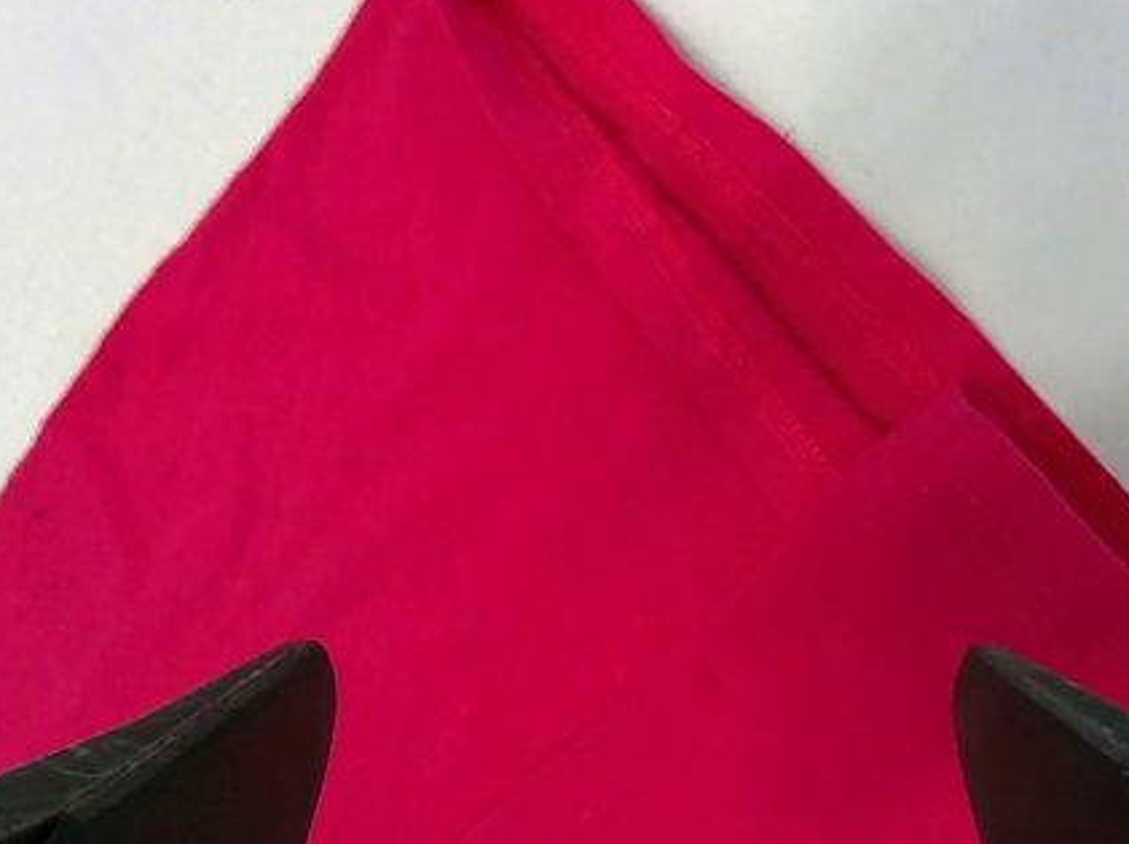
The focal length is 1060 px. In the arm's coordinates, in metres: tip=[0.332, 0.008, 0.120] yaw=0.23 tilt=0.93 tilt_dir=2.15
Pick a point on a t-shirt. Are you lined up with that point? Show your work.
T-shirt: at (543, 550)
Going straight down, the gripper lands at: (833, 592)
Gap right in the picture ≈ -0.080 m
Gap up in the picture ≈ 0.009 m
Picture right, in the arm's axes = (cos(yaw), sin(yaw)) = (cos(0.23), sin(0.23)) = (0.974, 0.228)
Picture up, in the arm's axes = (-sin(yaw), cos(yaw)) = (-0.228, 0.974)
Move = gap right · picture right + gap up · picture up = -0.080 · (0.974, 0.228) + 0.009 · (-0.228, 0.974) = (-0.080, -0.009) m
New position = tip + move = (0.332, 0.008) + (-0.080, -0.009) = (0.252, -0.001) m
Distance to move = √((-0.080)² + (-0.009)²) = 0.081 m
Lined up (within 0.02 m)? 0.081 ≥ 0.02, so no
